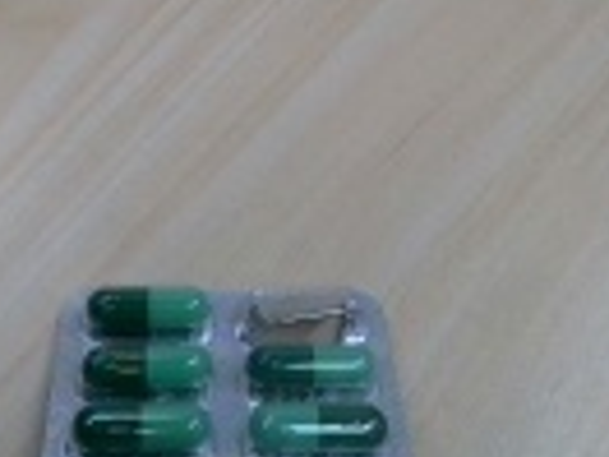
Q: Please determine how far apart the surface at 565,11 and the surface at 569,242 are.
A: Somewhere around 6.1 cm.
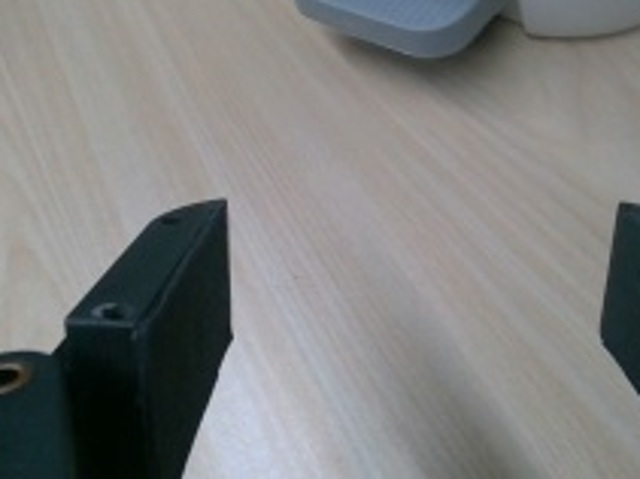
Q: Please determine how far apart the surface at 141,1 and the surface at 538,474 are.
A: Somewhere around 23.7 cm.
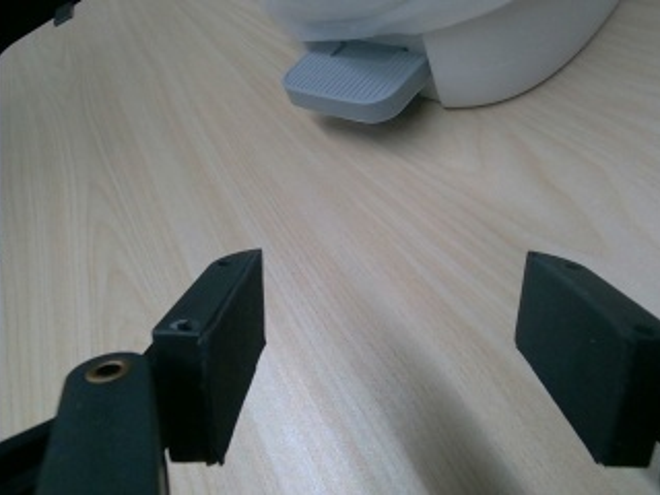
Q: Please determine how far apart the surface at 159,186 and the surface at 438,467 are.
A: Somewhere around 20.6 cm.
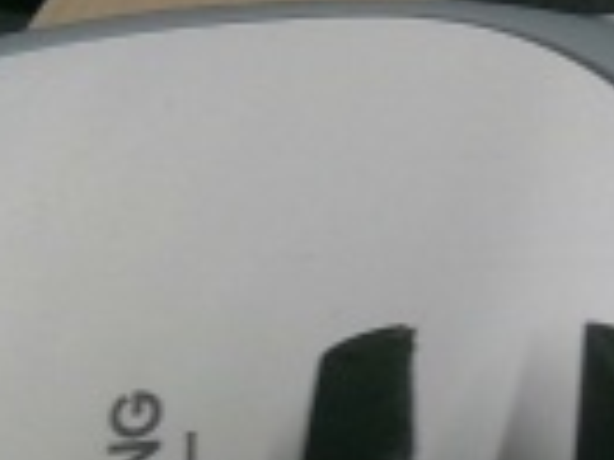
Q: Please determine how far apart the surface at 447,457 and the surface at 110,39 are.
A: Somewhere around 9.7 cm.
